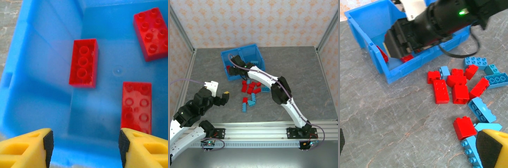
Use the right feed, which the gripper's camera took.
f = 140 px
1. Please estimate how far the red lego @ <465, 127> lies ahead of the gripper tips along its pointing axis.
The approach depth from the fingertips to the red lego @ <465, 127> is about 15.6 cm.
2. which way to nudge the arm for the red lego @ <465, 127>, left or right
Measured against the claw, the red lego @ <465, 127> lies right.
